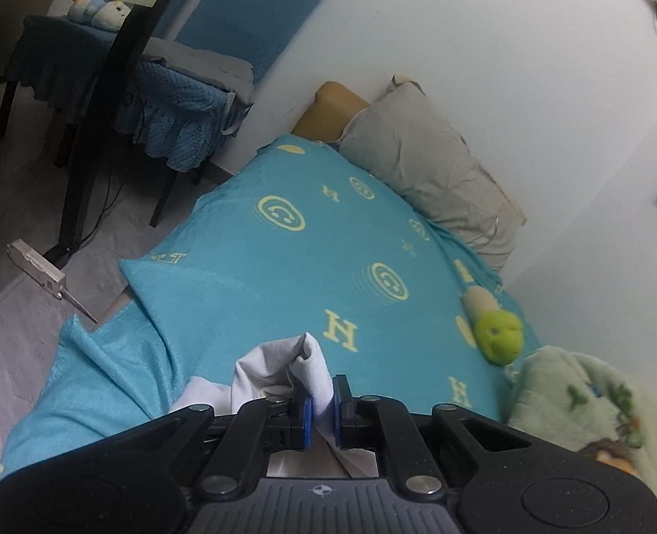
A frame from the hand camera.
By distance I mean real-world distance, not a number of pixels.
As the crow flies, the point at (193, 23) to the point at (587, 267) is 1649 mm.
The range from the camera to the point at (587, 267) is 1068 mm.
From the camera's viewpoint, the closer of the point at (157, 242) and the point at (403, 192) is the point at (157, 242).
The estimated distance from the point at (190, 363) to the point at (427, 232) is 835 mm.
